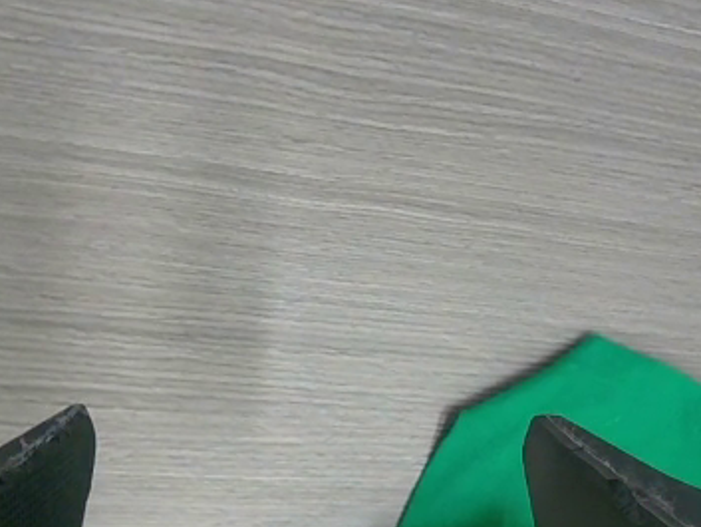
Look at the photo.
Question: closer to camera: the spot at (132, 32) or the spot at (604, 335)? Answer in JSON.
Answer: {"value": "spot at (132, 32)"}

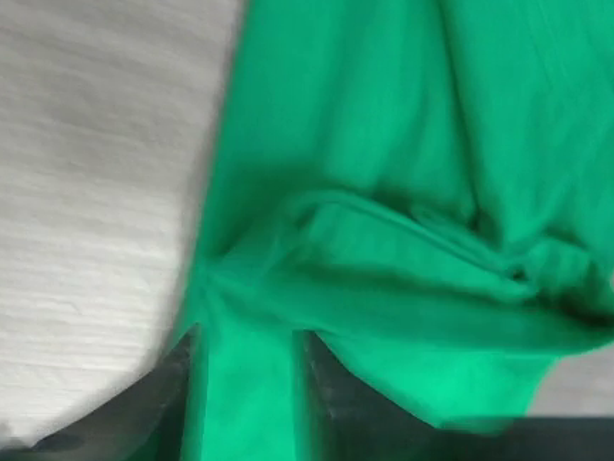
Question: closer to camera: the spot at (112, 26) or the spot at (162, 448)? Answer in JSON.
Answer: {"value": "spot at (162, 448)"}

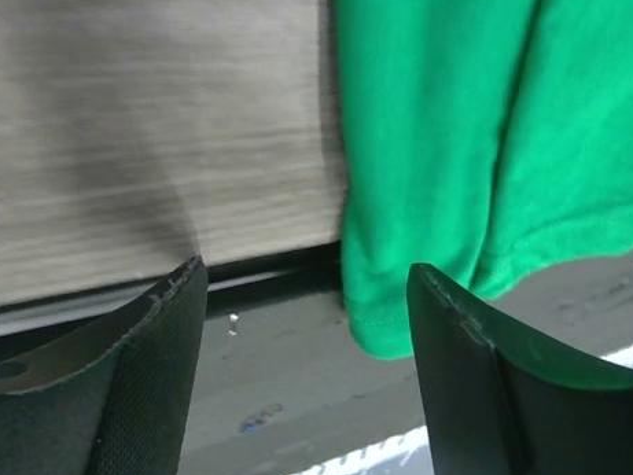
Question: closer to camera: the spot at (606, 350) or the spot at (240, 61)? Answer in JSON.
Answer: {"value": "spot at (240, 61)"}

